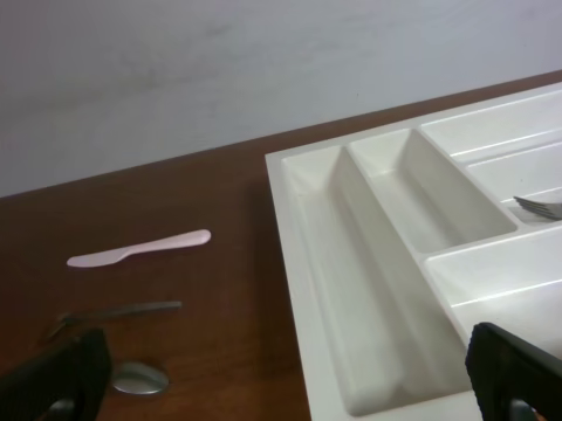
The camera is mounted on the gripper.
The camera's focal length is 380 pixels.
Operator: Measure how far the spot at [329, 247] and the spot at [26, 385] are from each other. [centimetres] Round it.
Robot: around 32 centimetres
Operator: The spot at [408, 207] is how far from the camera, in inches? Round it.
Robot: around 15 inches
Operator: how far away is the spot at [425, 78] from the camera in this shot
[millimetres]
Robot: around 578 millimetres
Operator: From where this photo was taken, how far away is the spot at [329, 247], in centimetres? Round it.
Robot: around 37 centimetres
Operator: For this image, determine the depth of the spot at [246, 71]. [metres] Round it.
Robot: around 0.56 metres
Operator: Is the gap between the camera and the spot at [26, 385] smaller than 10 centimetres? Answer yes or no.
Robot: yes
